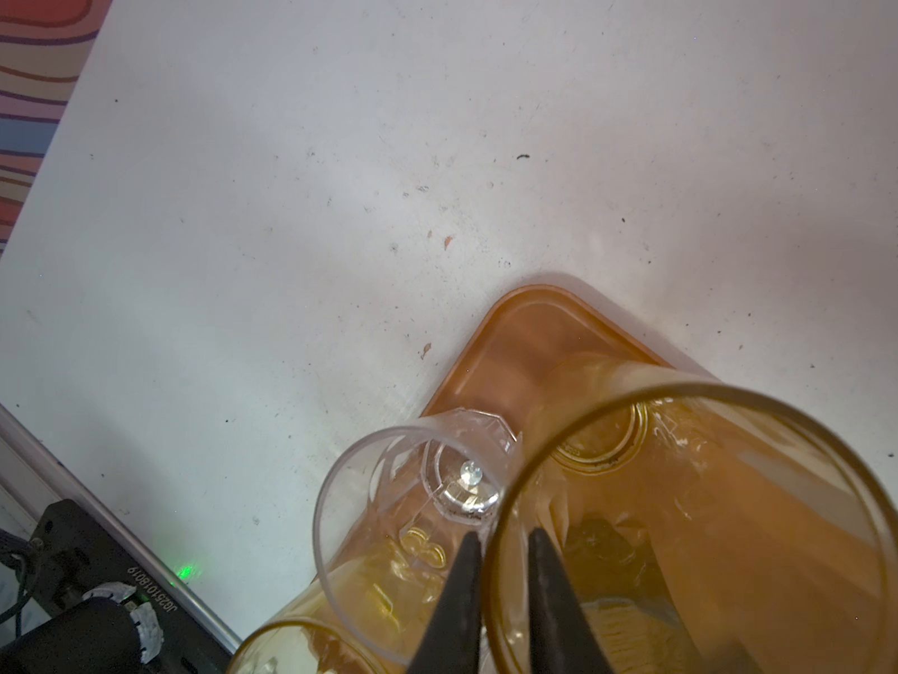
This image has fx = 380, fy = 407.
The lateral offset of the orange-brown rectangular tray located at 540,326 from the gripper fingertips is 0.027 m to the right.
Along where the gripper points, the separation between its tips and the orange-brown rectangular tray located at 540,326 is 0.136 m.
